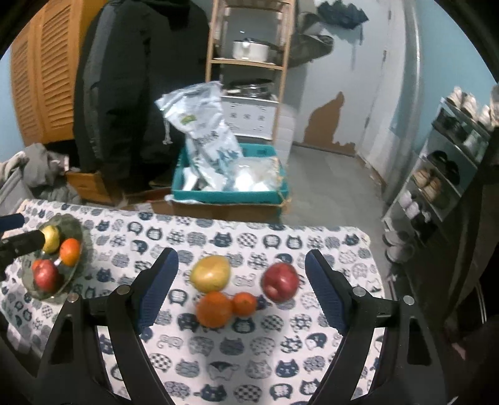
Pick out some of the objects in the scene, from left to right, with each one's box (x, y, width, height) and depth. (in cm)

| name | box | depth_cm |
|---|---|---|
| black jacket | [74, 0, 135, 180] | 42.2 |
| teal plastic bin | [172, 143, 117, 62] | 74.4 |
| yellow fruit | [190, 255, 40, 38] | 29.7 |
| orange fruit | [196, 291, 36, 37] | 26.2 |
| orange fruit | [232, 292, 25, 25] | 28.7 |
| red apple | [261, 263, 38, 40] | 29.8 |
| shoe | [383, 231, 29, 15] | 86.2 |

